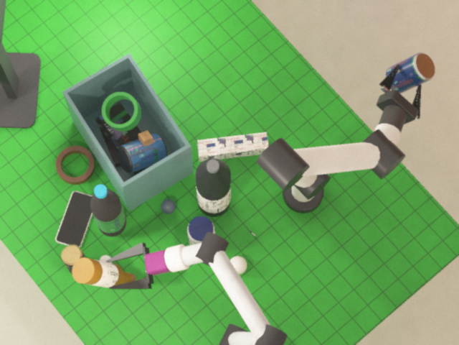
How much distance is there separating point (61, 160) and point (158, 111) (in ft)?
1.021

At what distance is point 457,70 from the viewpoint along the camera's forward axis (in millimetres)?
3939

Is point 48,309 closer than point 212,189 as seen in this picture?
No

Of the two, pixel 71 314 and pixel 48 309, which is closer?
pixel 71 314

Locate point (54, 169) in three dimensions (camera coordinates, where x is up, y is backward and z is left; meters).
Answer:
(0.009, -3.053, 0.472)

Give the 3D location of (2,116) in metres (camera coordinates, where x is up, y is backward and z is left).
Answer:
(0.153, -3.088, 0.619)

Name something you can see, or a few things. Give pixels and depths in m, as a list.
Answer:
- box [232, 146]: 3.032 m
- ball [168, 206]: 2.983 m

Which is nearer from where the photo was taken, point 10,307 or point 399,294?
point 399,294

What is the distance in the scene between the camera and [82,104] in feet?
9.864

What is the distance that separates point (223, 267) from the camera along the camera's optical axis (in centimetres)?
261.2

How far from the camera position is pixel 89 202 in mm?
3017

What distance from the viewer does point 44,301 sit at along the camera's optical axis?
368.8 centimetres

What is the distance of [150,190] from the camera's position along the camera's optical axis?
2.971 m

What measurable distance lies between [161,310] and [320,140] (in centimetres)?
63.1

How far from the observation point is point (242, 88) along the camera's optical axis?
10.258 ft

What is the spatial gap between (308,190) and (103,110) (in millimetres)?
564

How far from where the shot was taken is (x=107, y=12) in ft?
10.476

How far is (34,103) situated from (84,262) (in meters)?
0.629
